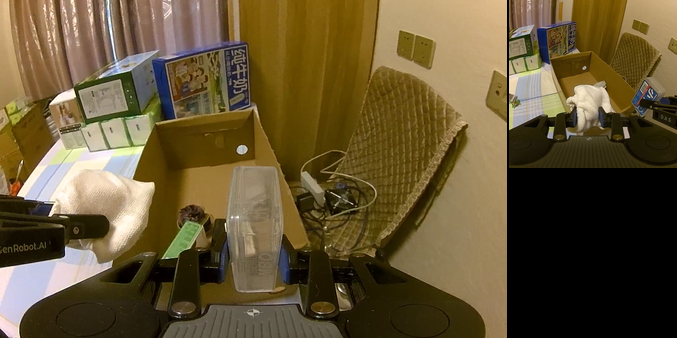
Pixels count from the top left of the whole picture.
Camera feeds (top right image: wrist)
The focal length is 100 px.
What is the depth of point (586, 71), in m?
0.565
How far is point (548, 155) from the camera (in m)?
0.042
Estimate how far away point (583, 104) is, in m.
0.133
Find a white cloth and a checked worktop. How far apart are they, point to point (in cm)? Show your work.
White cloth: at (591, 101), depth ≈ 13.8 cm
Checked worktop: at (525, 85), depth ≈ 44.5 cm
Offset in the image plane ≈ 33.8 cm
Depth offset = 44.5 - 13.8 = 30.7 cm
Straight-line distance = √(offset in the image plane² + depth offset²) = √(33.8² + 30.7²) = 45.7 cm
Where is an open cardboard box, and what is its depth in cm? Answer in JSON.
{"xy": [618, 85], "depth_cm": 38.2}
